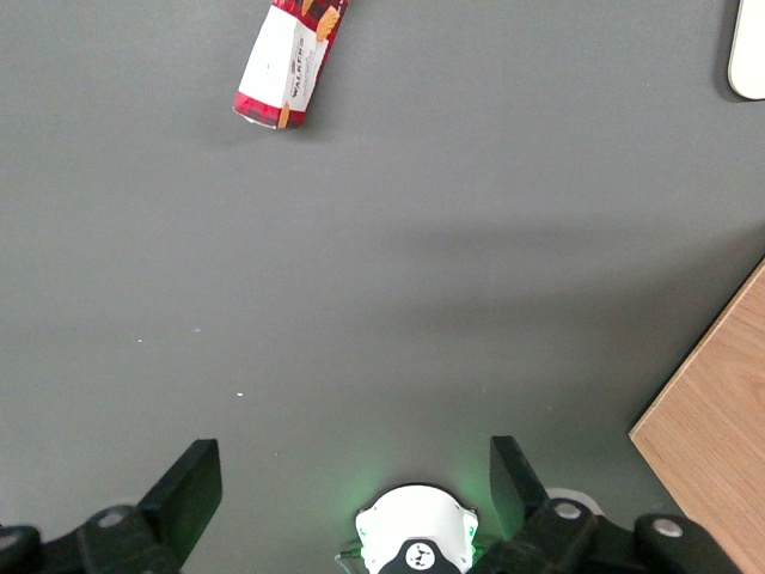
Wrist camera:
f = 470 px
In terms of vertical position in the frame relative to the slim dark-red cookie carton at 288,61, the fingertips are further down.
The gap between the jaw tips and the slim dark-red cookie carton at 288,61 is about 349 mm.
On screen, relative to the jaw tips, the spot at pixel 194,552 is lower.
